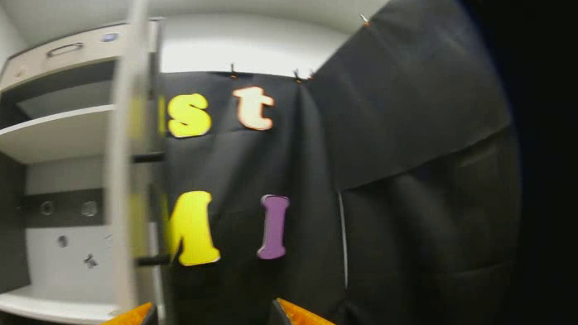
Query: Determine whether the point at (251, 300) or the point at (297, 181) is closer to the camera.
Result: the point at (251, 300)
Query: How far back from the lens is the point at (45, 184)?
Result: about 533 millimetres
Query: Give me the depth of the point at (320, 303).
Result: about 974 millimetres
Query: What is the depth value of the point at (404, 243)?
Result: about 819 millimetres
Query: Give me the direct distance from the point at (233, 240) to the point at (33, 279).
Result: about 789 millimetres
